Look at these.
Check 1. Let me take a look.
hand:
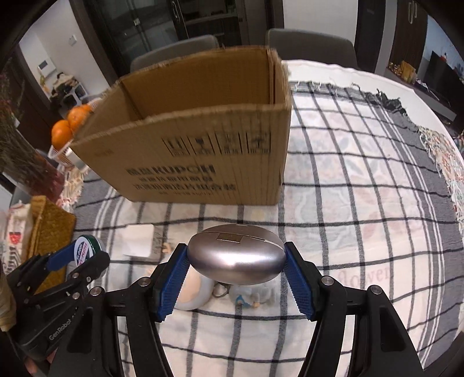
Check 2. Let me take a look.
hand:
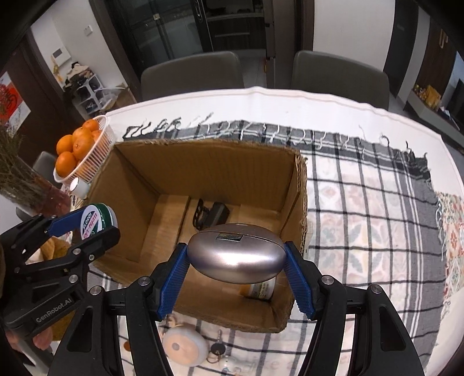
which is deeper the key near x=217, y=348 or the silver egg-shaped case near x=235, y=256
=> key
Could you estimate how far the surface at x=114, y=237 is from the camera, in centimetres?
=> 12.6
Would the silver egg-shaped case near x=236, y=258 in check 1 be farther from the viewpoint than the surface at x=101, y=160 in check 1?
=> No.
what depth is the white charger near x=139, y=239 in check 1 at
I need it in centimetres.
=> 20.4
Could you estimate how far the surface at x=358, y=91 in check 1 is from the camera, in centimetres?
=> 33.4
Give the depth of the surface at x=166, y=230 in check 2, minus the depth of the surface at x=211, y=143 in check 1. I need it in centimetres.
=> 15.4
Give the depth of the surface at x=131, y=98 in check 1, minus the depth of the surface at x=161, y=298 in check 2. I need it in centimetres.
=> 15.8
